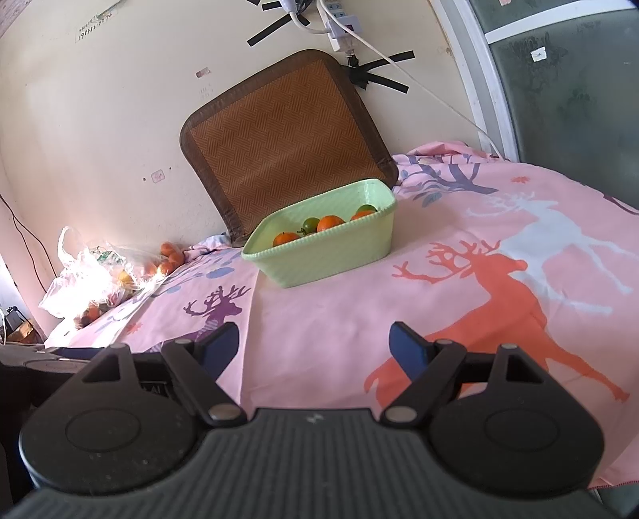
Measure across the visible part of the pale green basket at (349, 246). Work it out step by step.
Real size: about 14.3 cm
Opposite edges: (250, 261), (394, 211)
Size in pixels = sqrt((394 - 250)^2 + (261 - 211)^2) = 152 px
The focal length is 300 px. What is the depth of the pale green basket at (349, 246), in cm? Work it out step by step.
Distance from the camera = focal length * real size / size in pixels = 300 * 14.3 / 152 = 28.2 cm
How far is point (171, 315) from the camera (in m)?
0.369
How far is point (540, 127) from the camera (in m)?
0.389
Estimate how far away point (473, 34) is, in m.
0.401
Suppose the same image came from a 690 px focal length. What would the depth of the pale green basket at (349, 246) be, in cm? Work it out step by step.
Distance from the camera = focal length * real size / size in pixels = 690 * 14.3 / 152 = 64.9 cm
